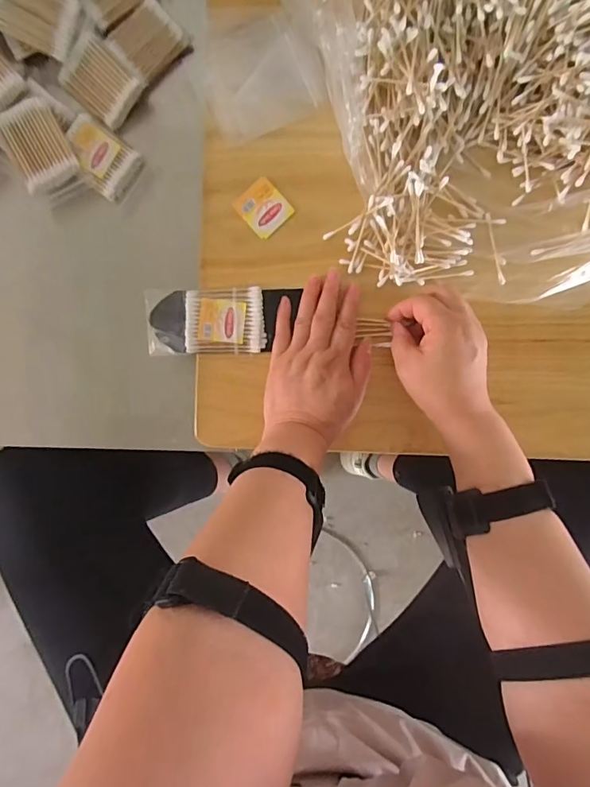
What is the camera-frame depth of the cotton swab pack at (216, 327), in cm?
45.5
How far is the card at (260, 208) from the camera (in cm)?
45.0
